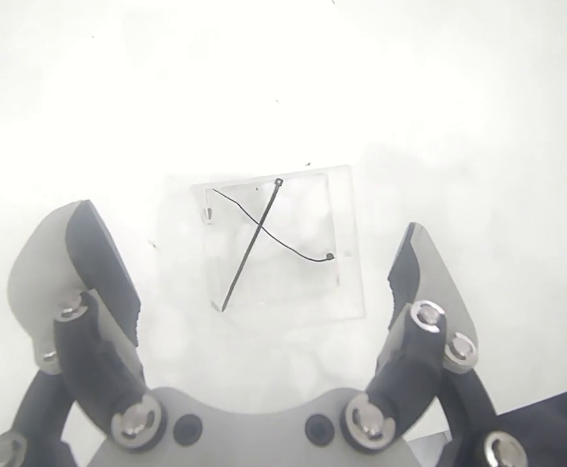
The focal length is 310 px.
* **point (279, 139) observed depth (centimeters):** 47.8
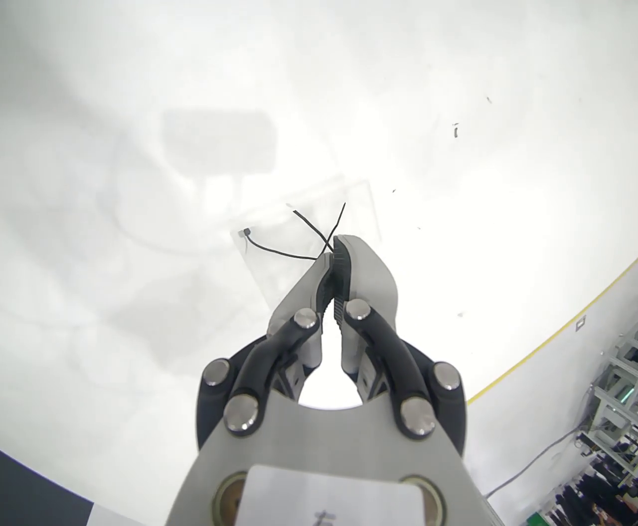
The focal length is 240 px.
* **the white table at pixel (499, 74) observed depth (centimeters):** 20.2
